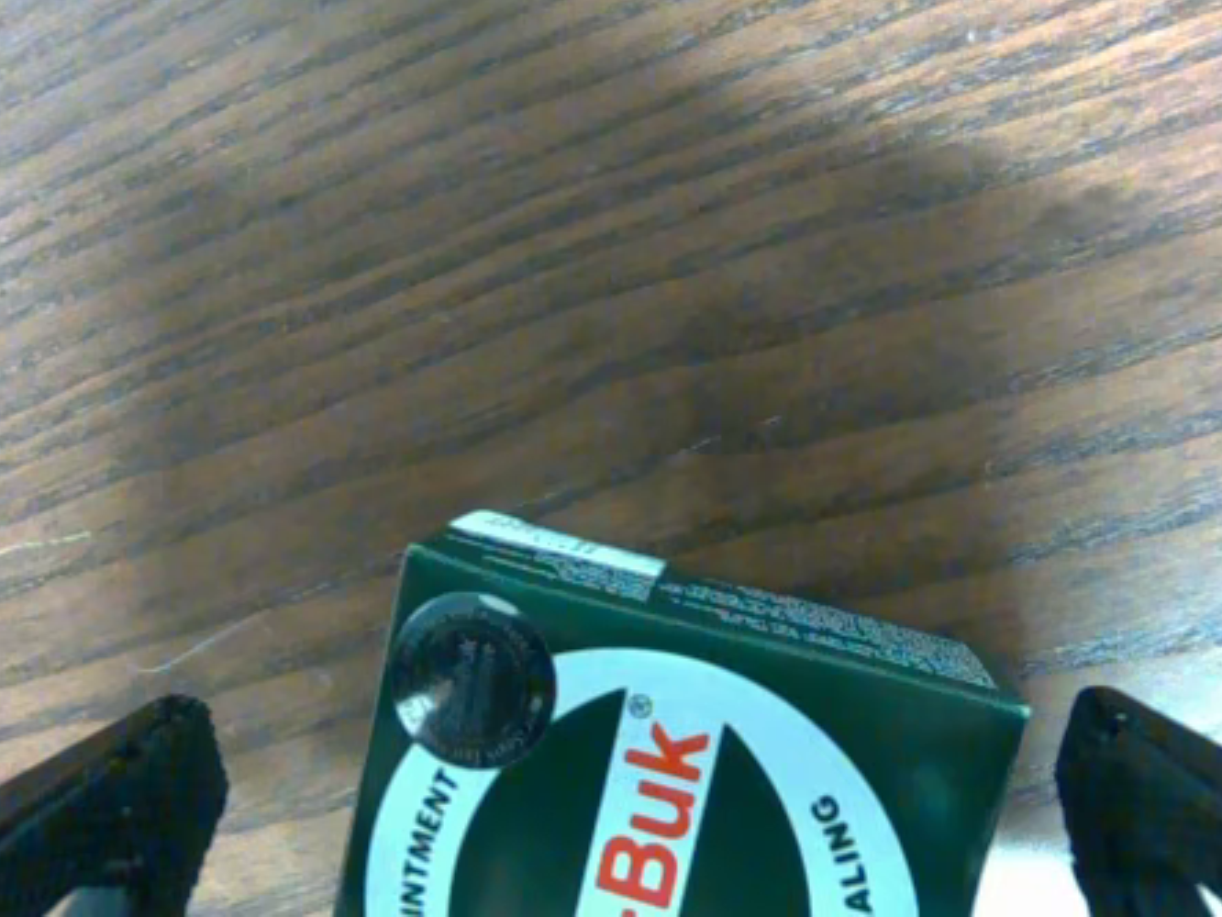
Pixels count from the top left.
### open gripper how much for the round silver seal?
About 1.8cm.

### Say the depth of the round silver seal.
The camera is 8.8cm from the round silver seal.

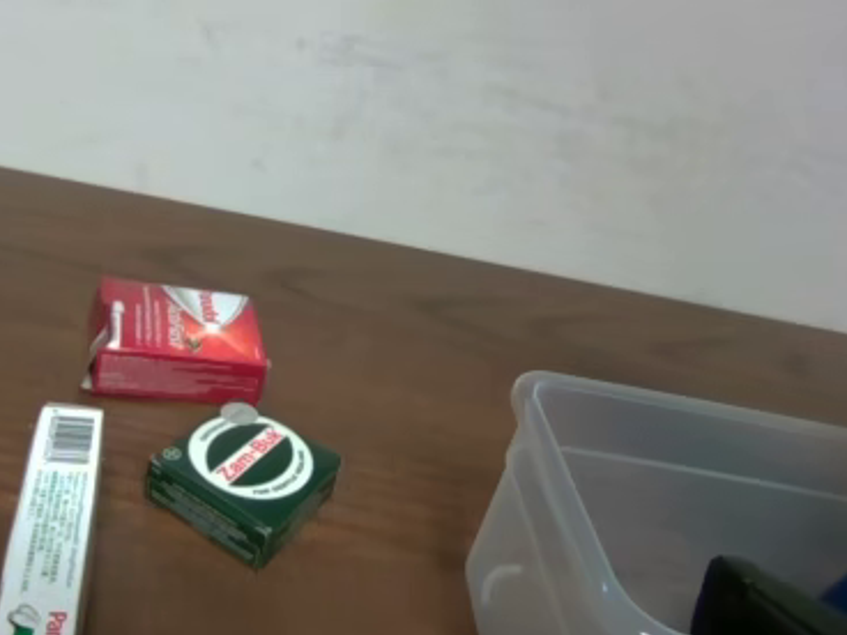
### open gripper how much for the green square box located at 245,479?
About 6.4cm.

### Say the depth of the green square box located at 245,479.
The camera is 32.0cm from the green square box located at 245,479.

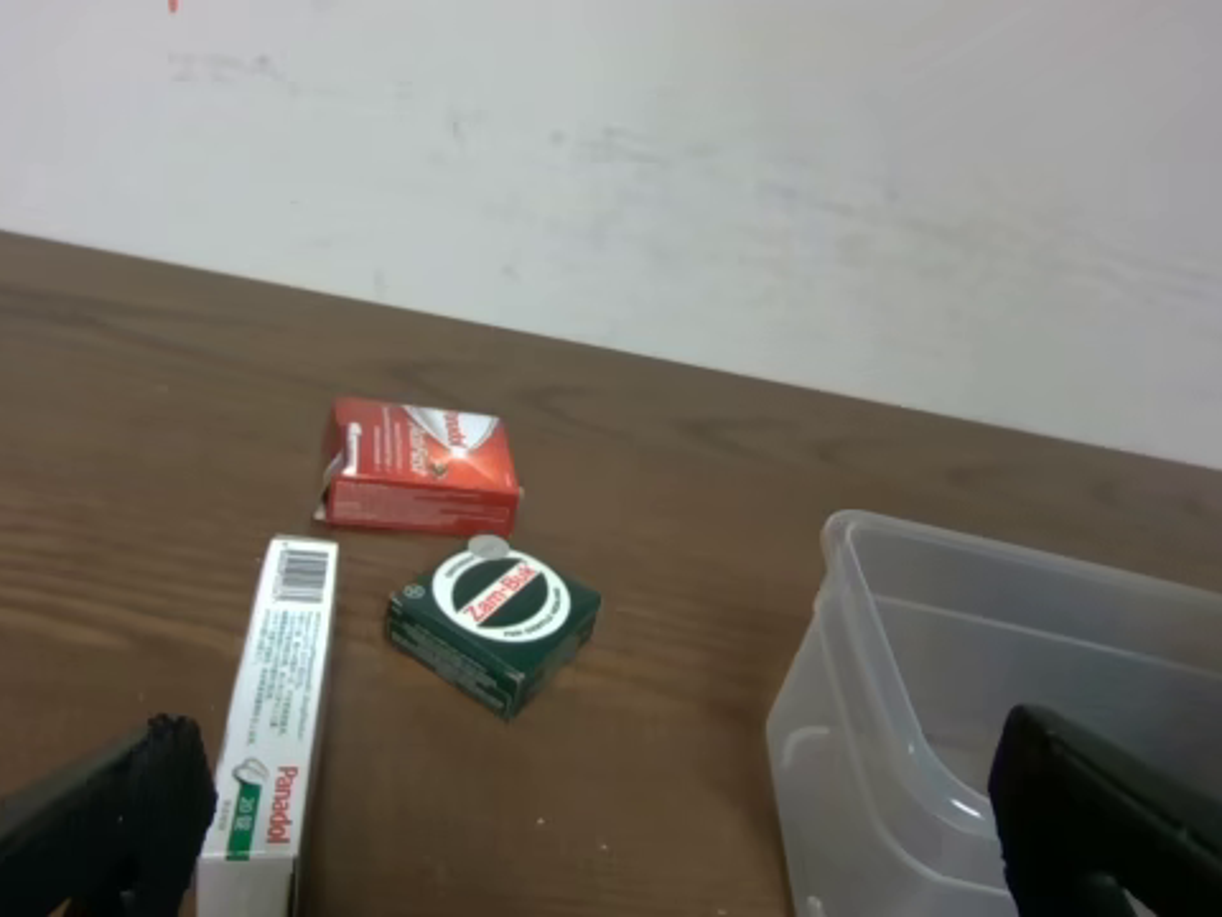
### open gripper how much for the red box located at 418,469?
About 8.7cm.

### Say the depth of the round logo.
The camera is 32.0cm from the round logo.

